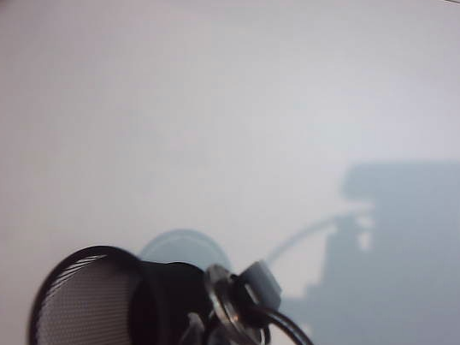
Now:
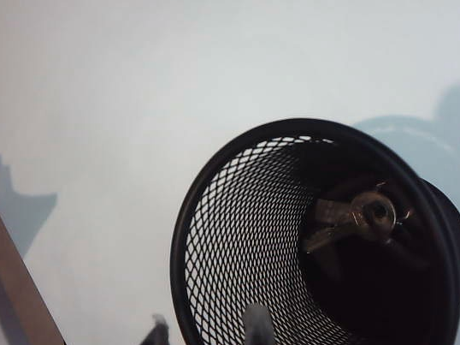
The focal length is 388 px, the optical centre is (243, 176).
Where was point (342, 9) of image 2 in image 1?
[149, 163]
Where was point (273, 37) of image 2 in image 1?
[107, 178]
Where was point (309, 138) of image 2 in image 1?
[105, 254]
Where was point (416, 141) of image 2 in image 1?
[192, 243]
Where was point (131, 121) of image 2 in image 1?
out of view
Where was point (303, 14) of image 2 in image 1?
[125, 165]
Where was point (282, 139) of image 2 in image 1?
[92, 256]
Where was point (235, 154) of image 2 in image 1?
[65, 266]
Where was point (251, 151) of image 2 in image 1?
[76, 263]
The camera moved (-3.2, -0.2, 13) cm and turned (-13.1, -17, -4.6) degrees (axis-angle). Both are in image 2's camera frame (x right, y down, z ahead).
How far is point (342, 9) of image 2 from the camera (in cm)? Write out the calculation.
In image 1: (149, 163)
Lens distortion: small
Corrected for the turn = (149, 163) rotated by (13.1, 17, 4.6) degrees = (270, 70)
Parallax in x = 270 - 342 = -72 px
Pixels from centre = 270 - 243 = 27 px
Depth = (focal length * move right - pixels from centre * move ahead) / parallax = (388 * (-3.2) - 27 * 13) / (-72) = (-1241.6 - 351) / (-72) = -1592.6 / (-72) = 22.1 cm
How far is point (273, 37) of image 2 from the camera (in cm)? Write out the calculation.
In image 1: (107, 178)
Lens distortion: small
Corrected for the turn = (107, 178) rotated by (13.1, 17, 4.6) degrees = (230, 84)
Parallax in y = 84 - 37 = 47 px
Pixels from centre = 84 - 176 = -92 px
Depth = (focal length * move down - pixels from centre * move ahead) / parallax = (388 * (-0.2) - (-92) * 13) / 47 = (-77.6 - (-1196)) / 47 = 1118.4 / 47 = 23.8 cm
